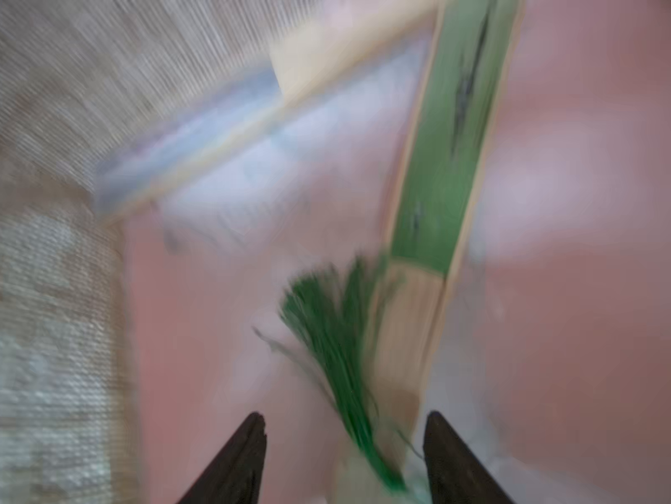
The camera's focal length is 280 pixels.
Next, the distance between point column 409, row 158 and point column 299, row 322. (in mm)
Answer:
89 millimeters
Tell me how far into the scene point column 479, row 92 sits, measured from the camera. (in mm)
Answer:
126 millimeters
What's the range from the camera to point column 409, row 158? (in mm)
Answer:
131 millimeters
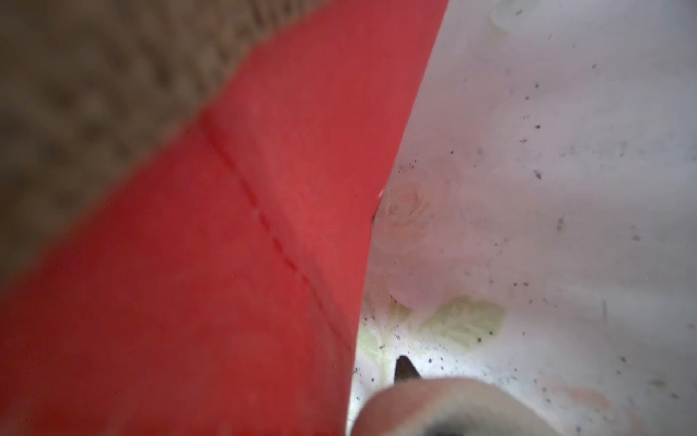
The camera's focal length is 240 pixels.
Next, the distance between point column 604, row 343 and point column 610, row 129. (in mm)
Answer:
99 millimeters
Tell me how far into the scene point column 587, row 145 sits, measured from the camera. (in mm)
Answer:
130 millimeters
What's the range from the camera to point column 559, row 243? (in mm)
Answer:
128 millimeters
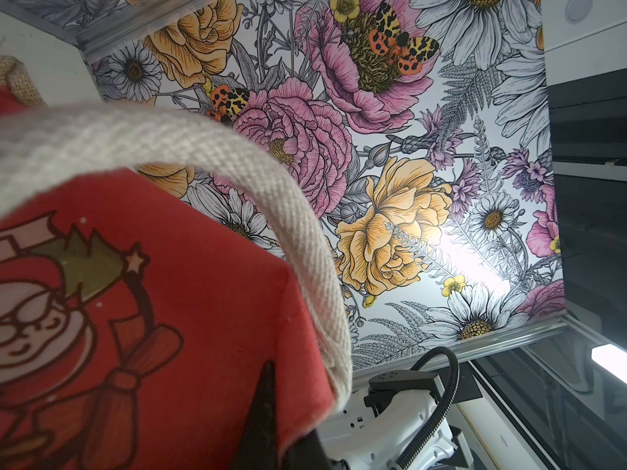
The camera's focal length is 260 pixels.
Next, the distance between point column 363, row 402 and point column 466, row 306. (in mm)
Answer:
573 millimeters
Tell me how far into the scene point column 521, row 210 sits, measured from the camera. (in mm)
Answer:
776 millimeters
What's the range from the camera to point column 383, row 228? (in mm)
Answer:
745 millimeters
